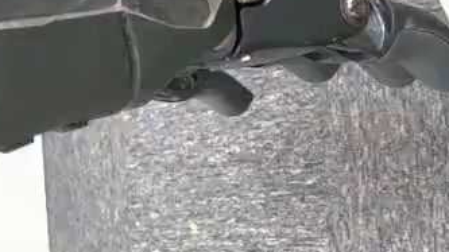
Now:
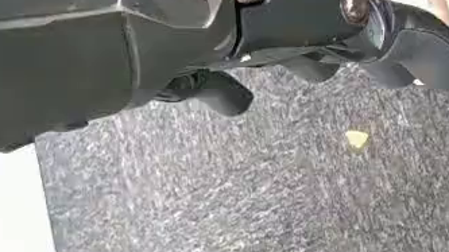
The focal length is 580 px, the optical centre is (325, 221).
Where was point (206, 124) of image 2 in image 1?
hidden
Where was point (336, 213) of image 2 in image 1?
[341, 143]
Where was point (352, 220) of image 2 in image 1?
[357, 154]
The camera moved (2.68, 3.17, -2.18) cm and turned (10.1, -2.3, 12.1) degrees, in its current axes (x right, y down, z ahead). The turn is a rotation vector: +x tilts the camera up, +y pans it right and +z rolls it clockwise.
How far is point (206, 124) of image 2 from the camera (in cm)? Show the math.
Same point in image 1: hidden, so can't triangulate
Depth by eye ≈ 85.6 cm
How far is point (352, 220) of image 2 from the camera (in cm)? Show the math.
Same point in image 1: (357, 154)
Lens distortion: small
Without the rotation = (357, 154) rotated by (-10.1, 2.3, -12.1) degrees = (376, 248)
Parallax in y = 248 − 220 = 28 px
Pixels from centre = 248 − 221 = 27 px
Depth = (focal length × move down − pixels from centre × move ahead) ÷ parallax = (580 × 3.17 − 27 × (-2.18)) ÷ 28 = (1838.6 − (-58.86)) ÷ 28 = 1897.46 ÷ 28 = 67.8 cm
